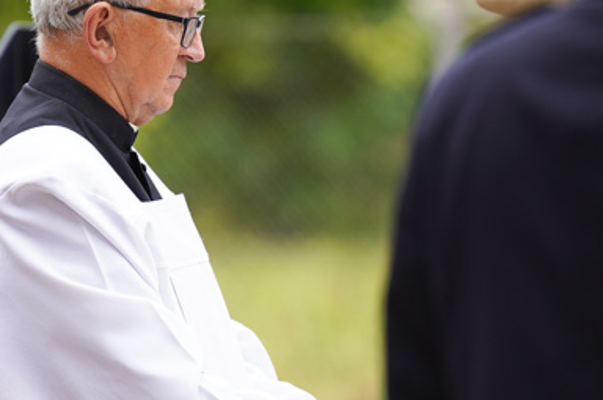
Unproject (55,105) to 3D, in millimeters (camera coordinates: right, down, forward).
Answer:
(-392, -150, 5126)

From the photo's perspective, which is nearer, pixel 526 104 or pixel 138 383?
pixel 526 104

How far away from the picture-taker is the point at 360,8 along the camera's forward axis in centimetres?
3410

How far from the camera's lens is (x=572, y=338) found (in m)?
3.02

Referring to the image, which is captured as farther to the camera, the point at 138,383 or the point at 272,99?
the point at 272,99

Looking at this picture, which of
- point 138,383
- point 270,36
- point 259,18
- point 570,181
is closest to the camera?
point 570,181

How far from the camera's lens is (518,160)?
3.06 m

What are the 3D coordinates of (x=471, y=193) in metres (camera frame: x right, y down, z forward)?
(0.17, -0.01, 3.13)

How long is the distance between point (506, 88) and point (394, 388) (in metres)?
0.45

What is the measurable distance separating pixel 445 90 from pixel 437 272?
185 millimetres

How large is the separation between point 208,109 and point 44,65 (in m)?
16.2

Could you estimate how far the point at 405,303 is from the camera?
336cm

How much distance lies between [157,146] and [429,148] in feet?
59.9

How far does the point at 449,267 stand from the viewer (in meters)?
3.21

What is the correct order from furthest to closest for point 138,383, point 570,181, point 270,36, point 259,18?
1. point 259,18
2. point 270,36
3. point 138,383
4. point 570,181

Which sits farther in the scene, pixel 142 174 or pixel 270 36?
pixel 270 36

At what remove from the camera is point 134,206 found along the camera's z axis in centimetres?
502

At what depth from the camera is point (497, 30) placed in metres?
3.27

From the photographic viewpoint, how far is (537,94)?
3.05 m

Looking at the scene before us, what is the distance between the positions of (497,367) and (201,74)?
823 inches

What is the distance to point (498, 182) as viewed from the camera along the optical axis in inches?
122

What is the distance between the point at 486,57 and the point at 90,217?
5.73 feet

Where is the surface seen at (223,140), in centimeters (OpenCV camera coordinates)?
(-52, -40, 2138)
